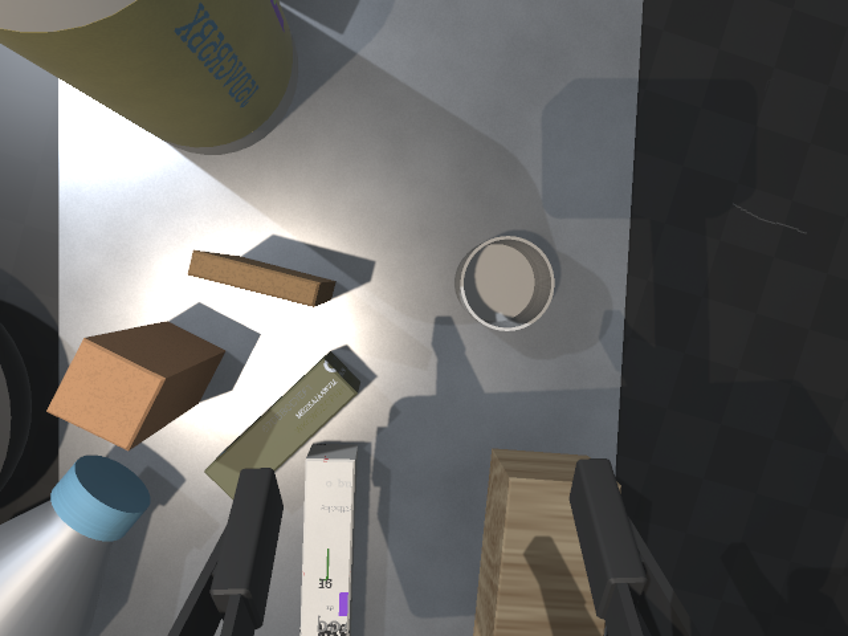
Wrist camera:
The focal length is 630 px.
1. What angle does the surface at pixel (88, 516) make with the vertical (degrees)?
81
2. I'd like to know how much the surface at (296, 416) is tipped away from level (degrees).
0
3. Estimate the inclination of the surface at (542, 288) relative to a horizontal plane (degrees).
89
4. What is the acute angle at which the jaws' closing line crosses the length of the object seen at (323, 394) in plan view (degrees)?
42
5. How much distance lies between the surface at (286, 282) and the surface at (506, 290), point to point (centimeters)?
9.5
